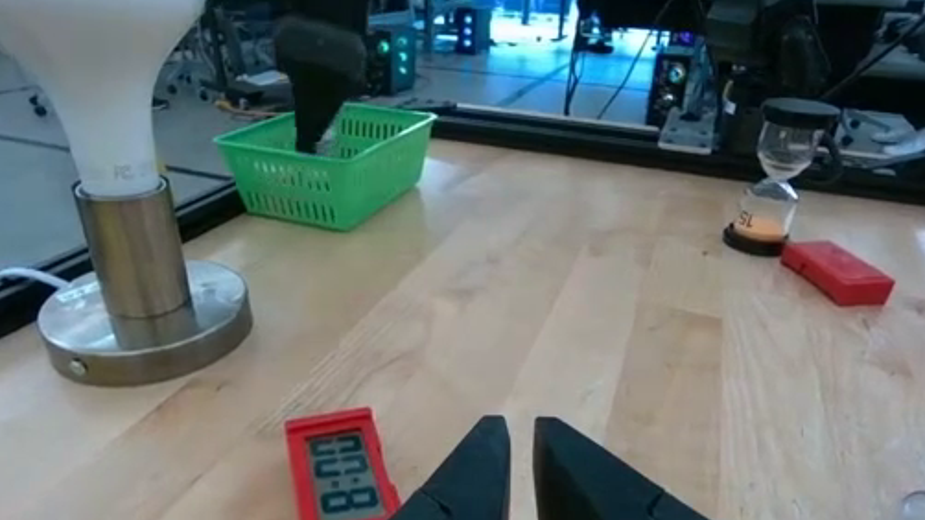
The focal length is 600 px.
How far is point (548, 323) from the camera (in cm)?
33.3
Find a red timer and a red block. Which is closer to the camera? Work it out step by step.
Red timer: pixel (349, 498), depth ≈ 20.6 cm
Red block: pixel (844, 277), depth ≈ 35.8 cm
Depths: 20.6 < 35.8
Closer: red timer
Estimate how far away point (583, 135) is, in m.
0.616
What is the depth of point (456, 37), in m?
4.843
